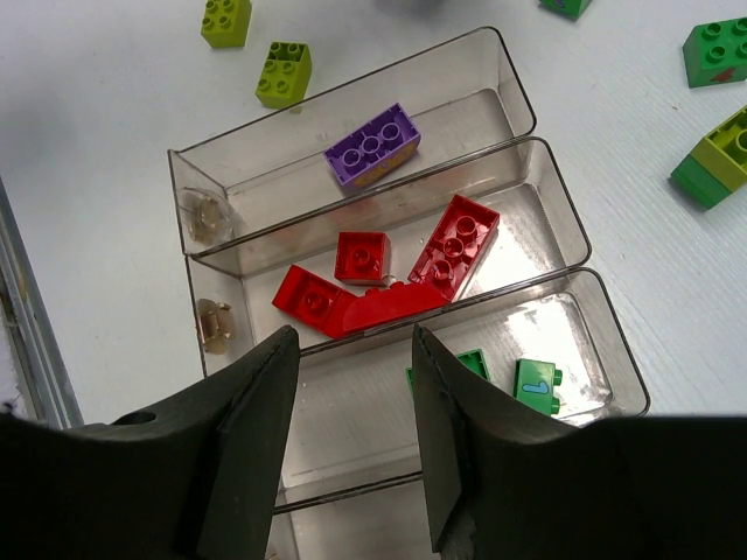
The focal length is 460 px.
To line the gripper up with the dark green lego at (538, 378) along the image's horizontal axis, should it move left or right? Right
To get the dark green lego at (538, 378) over to the green brick at (286, 72), would it have to go right or left in the image? Left
Imagine someone sliding the dark green lego at (538, 378) over to the purple lego at (385, 142). Right or left, in the image? Left
Name the horizontal side of the yellow-green brick at (719, 152), as seen in the picture, where the gripper is. Left
Image-space vertical direction of the green brick at (286, 72) relative to the dark green lego at (538, 378): up or down? Up
In camera depth, does carrying the green brick at (286, 72) to the yellow-green brick at (719, 152) take it farther from the lens or closer to the lens? Closer
Along the gripper's pointing axis, does a displacement of 1 in bring the fingertips beyond the plane level with the dark green lego at (538, 378)? Yes or no? No
